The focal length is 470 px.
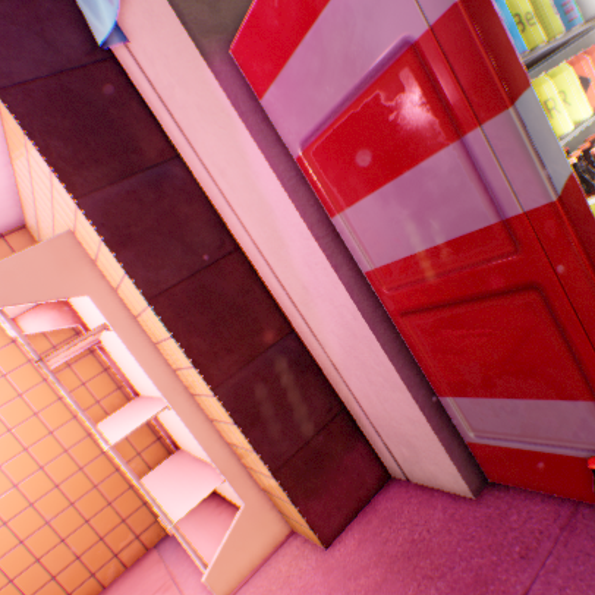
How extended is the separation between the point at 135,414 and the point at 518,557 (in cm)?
225

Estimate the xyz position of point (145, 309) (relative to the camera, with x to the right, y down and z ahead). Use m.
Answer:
(-0.69, 0.06, 2.32)

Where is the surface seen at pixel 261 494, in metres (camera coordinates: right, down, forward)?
(-0.19, 1.12, 2.67)

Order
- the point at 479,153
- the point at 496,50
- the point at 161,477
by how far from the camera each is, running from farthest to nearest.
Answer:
the point at 161,477
the point at 479,153
the point at 496,50

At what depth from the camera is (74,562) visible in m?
3.53

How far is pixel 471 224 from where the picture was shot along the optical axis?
1.32m

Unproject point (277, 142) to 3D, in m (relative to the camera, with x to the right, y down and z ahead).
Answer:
(-0.06, -0.59, 1.87)

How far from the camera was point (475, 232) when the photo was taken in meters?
1.32

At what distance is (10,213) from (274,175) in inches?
94.6

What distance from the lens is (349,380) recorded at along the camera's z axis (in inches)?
91.0

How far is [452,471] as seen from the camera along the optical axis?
2011 millimetres

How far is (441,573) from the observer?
1.74 metres

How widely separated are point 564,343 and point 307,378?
4.63 ft

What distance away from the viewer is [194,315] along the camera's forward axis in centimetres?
227

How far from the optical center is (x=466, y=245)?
138cm

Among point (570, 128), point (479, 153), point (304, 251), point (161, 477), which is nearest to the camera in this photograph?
point (479, 153)

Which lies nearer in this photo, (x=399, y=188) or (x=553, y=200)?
(x=553, y=200)

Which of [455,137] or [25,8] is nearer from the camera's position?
[455,137]

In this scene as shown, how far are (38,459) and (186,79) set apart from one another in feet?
9.50

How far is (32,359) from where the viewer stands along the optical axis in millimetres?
3650

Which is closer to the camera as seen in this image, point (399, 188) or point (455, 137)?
point (455, 137)

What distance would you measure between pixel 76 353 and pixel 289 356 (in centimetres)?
186

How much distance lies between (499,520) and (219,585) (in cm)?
154
